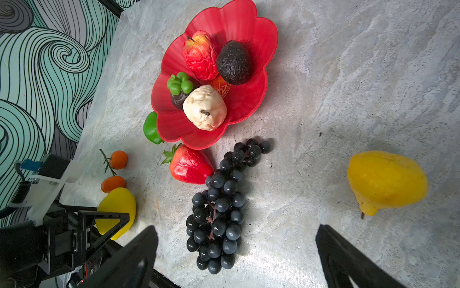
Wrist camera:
**For a robot that picked up the glossy yellow plastic lemon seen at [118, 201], which way would it carry it to reach the yellow pear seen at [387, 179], left or right in the frame?**
right

**For the yellow pear, the stationary target, which direction must the dark avocado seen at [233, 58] be moved horizontally in the image?**
right

**Looking at the yellow pear, would the strawberry seen at [190, 166] have to come closer to the camera or go farther from it to end up there?**
closer

